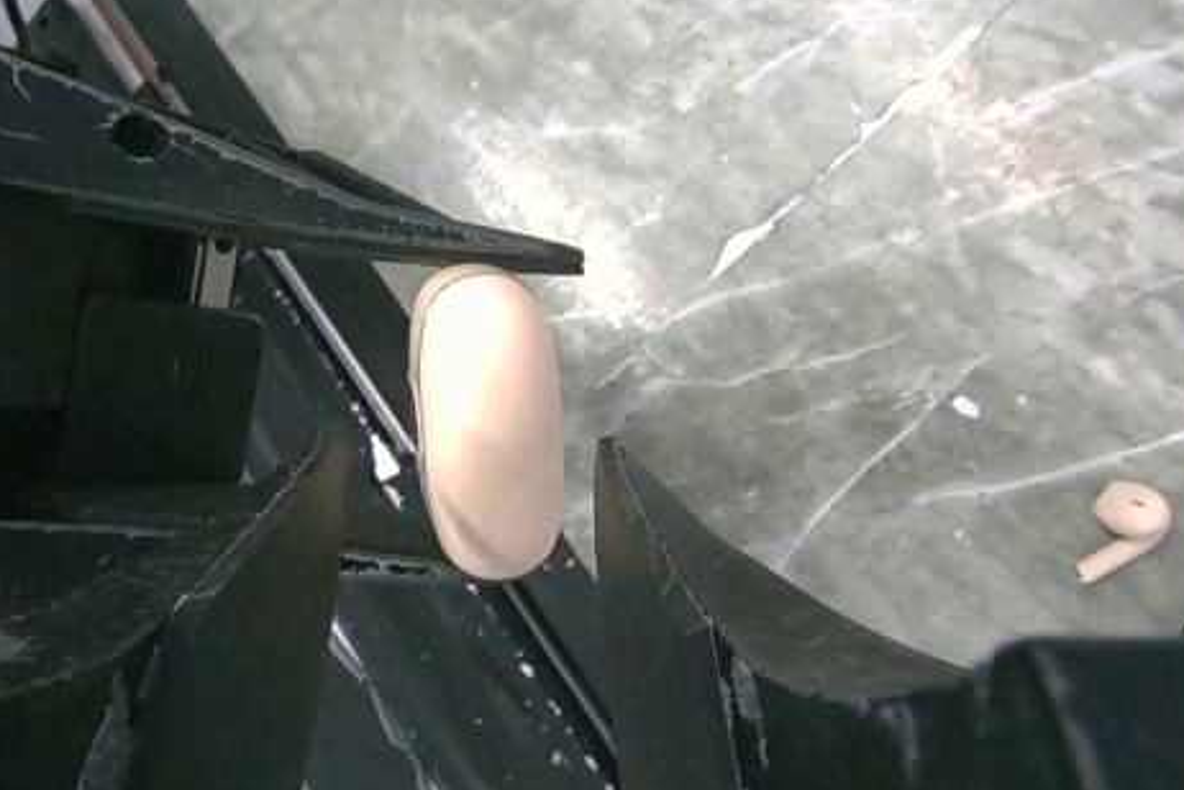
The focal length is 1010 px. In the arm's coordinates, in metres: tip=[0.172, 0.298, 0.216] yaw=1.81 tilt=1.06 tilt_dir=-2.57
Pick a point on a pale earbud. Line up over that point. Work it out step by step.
Pale earbud: pixel (1128, 509)
Where the gripper would land: (526, 466)
Gap right in the picture: about 0.087 m
Gap up in the picture: about -0.015 m
Picture right, in the arm's axes = (cos(yaw), sin(yaw)) = (cos(1.81), sin(1.81)) = (-0.237, 0.972)
Picture up, in the arm's axes = (-sin(yaw), cos(yaw)) = (-0.972, -0.237)
Move = gap right * picture right + gap up * picture up = 0.087 * (-0.237, 0.972) + (-0.015) * (-0.972, -0.237) = (-0.006, 0.088) m
Goal = tip + move = (0.172, 0.298) + (-0.006, 0.088) = (0.166, 0.386) m
Length of the move = sqrt((-0.006)^2 + 0.088^2) = 0.088 m
Lined up before moving (within 0.02 m)? 0.088 >= 0.02, so no
